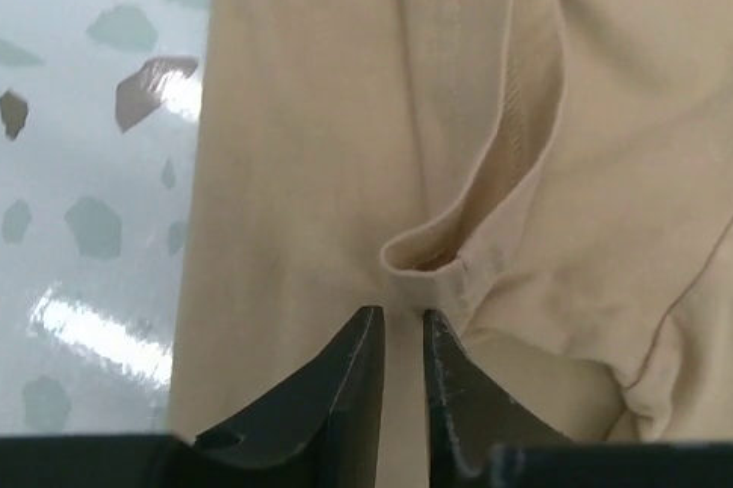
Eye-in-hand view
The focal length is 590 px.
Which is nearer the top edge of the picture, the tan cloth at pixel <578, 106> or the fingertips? The tan cloth at pixel <578, 106> is closer to the top edge than the fingertips.
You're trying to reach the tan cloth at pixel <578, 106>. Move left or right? With respect to the fingers, the tan cloth at pixel <578, 106> is located on the right.
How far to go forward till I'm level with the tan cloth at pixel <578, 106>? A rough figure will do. Counting only the direction the gripper points, the tan cloth at pixel <578, 106> is ahead of the jaw tips by 2 inches.
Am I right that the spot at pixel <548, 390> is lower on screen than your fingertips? Yes.
